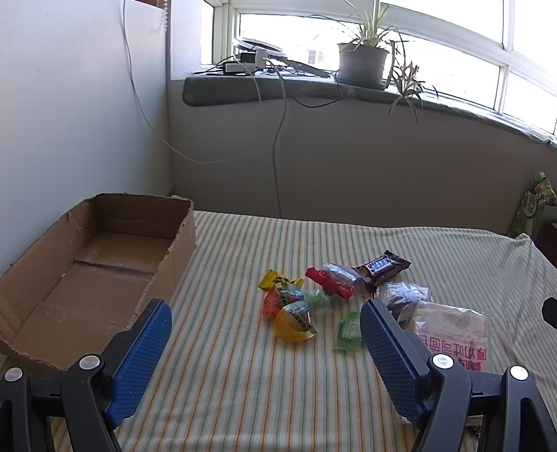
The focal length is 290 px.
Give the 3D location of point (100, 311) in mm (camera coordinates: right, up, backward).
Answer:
(-185, -90, -256)

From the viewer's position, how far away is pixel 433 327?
0.718 ft

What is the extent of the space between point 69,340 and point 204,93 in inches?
25.13

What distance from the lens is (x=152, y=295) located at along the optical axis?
0.229m

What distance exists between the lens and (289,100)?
0.668 metres

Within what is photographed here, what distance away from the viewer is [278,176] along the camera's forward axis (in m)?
0.764

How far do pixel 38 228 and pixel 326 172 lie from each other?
65.8 centimetres

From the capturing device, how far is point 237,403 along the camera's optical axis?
199 millimetres

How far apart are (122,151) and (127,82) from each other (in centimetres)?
14.2

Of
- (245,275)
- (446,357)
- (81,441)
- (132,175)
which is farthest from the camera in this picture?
(132,175)

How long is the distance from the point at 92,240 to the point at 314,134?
557 millimetres

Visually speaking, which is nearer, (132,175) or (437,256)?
(437,256)

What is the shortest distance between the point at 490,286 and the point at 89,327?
1.638 feet

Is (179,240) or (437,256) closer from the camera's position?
(179,240)

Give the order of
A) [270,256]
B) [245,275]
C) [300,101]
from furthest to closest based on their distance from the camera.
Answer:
[300,101] → [270,256] → [245,275]

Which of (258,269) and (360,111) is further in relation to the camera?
(360,111)

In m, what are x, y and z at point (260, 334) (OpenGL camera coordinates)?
(-0.017, -0.104, -0.268)

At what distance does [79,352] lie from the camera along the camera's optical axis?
0.208 meters

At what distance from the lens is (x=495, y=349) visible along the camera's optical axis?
9.35 inches

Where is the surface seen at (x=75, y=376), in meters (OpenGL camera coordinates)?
(-0.055, -0.042, -0.058)

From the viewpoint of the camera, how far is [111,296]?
0.276 metres

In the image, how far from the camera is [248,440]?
0.558 feet

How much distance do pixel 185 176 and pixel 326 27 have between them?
1.060 meters
